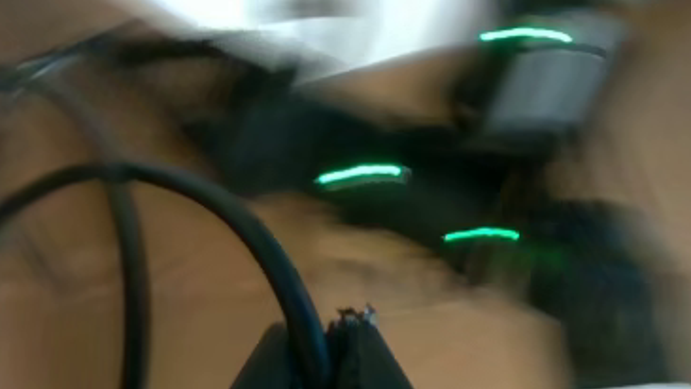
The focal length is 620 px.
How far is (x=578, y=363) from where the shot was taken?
24.1cm

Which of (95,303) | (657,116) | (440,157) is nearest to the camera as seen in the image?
(440,157)

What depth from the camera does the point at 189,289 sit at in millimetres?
723

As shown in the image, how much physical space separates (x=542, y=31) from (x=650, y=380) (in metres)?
0.138

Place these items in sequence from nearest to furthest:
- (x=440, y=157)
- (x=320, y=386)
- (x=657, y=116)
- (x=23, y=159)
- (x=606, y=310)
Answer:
(x=320, y=386) → (x=606, y=310) → (x=440, y=157) → (x=23, y=159) → (x=657, y=116)

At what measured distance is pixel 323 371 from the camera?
0.274 ft

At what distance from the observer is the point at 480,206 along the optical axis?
0.855 ft

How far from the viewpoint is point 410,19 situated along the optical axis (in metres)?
0.882

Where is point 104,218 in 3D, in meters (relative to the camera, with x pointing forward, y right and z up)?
(0.605, -0.239, -0.023)

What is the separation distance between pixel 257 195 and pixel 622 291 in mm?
145

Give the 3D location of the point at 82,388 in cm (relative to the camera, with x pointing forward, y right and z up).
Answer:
(54.2, -23.0, -16.8)

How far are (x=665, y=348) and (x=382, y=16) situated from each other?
2.276ft

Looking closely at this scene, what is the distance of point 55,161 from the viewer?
55.6 centimetres

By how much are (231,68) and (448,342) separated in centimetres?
77.1

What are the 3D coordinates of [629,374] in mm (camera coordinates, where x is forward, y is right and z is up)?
(239, 106, -67)

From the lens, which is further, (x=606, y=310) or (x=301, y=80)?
(x=301, y=80)

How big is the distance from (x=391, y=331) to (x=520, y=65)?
0.782 metres

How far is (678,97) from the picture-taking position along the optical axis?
2.855 ft

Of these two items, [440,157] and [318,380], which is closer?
[318,380]

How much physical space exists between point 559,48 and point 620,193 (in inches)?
28.41

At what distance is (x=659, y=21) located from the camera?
34.78 inches

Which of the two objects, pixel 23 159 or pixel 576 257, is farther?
pixel 23 159

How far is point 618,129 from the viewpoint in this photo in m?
0.894
